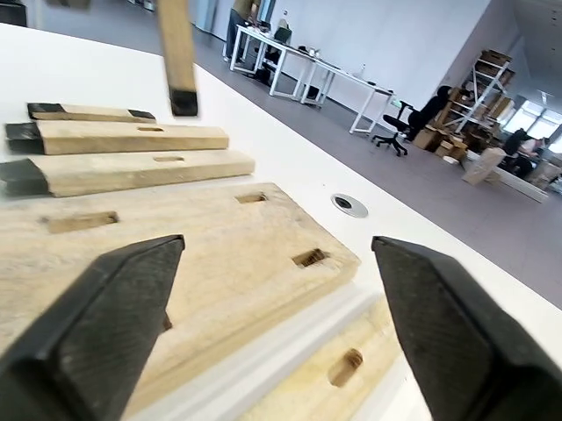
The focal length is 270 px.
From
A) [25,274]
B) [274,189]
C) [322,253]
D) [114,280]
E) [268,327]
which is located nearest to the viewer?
[114,280]

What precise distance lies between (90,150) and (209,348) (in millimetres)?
222

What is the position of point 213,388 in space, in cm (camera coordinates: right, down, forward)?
(-3.5, 8.5, 14.0)

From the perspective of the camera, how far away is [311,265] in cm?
22.6

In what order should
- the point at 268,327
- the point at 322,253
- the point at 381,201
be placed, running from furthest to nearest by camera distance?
1. the point at 381,201
2. the point at 322,253
3. the point at 268,327

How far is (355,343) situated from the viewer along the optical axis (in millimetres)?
169

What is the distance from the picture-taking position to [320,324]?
0.196 m

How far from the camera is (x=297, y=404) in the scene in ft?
0.423

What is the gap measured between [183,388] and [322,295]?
0.116m

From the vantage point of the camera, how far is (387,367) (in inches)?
6.44

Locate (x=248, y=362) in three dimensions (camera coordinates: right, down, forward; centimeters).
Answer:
(-1.8, 8.0, 15.6)

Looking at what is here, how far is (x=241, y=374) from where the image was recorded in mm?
149

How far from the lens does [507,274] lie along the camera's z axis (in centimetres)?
36.7

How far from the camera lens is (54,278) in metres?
0.132

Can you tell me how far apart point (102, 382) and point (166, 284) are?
32mm

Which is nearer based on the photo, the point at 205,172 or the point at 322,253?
the point at 322,253

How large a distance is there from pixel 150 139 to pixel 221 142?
92mm

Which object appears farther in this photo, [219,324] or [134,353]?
[219,324]

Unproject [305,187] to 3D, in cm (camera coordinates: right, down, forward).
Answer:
(3.5, -5.5, 37.5)

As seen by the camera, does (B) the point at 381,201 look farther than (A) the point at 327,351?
Yes

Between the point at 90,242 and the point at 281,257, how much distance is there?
0.400 ft

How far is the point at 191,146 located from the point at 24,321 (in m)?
0.245

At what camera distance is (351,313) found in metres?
0.215
